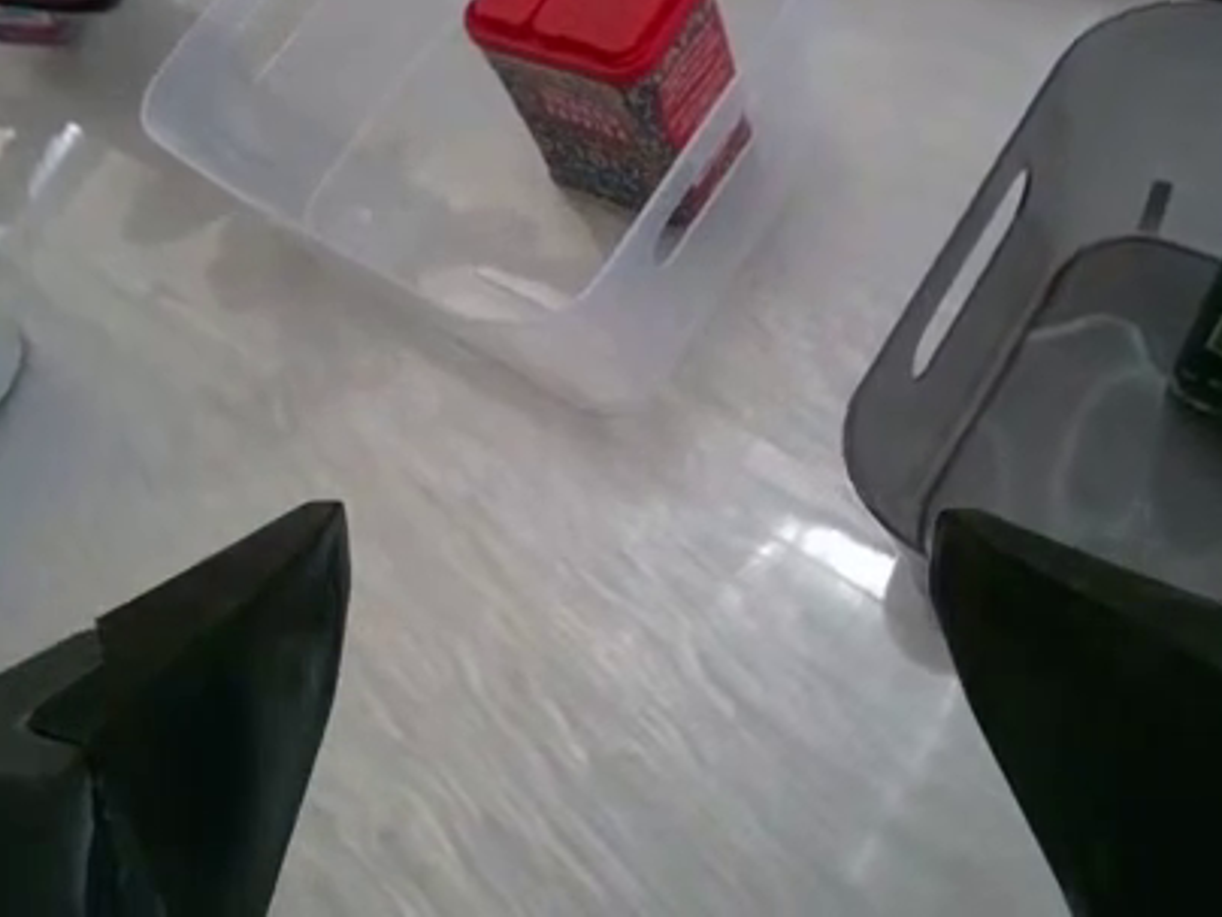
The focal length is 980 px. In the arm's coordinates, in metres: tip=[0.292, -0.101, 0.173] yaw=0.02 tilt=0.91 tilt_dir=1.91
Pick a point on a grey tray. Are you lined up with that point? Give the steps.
Grey tray: at (1014, 419)
Where the gripper would land if lowered straight down: (844, 747)
Offset right in the image ≈ 0.058 m
Offset up in the image ≈ 0.085 m
Image right, in the arm's axes = (cos(yaw), sin(yaw)) = (cos(0.02), sin(0.02)) = (1.000, 0.020)
Image up, in the arm's axes = (-sin(yaw), cos(yaw)) = (-0.020, 1.000)
Move = offset right × image right + offset up × image up = 0.058 × (1.000, 0.020) + 0.085 × (-0.020, 1.000) = (0.056, 0.086) m
New position = tip + move = (0.292, -0.101) + (0.056, 0.086) = (0.348, -0.015) m
Length of the move = √(0.056² + 0.086²) = 0.103 m
Lined up (within 0.02 m)? 0.103 ≥ 0.02, so no
